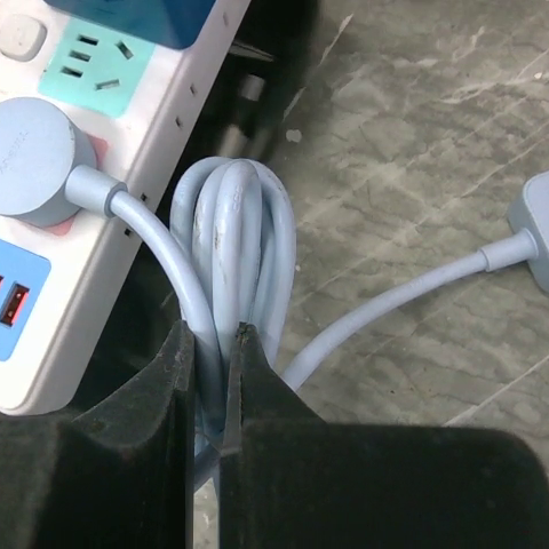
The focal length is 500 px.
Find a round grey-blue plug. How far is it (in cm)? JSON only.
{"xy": [25, 143], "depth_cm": 14.1}
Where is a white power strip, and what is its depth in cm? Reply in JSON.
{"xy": [13, 371], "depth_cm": 14.9}
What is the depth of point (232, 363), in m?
0.111
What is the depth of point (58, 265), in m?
0.152
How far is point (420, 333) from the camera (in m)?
0.208
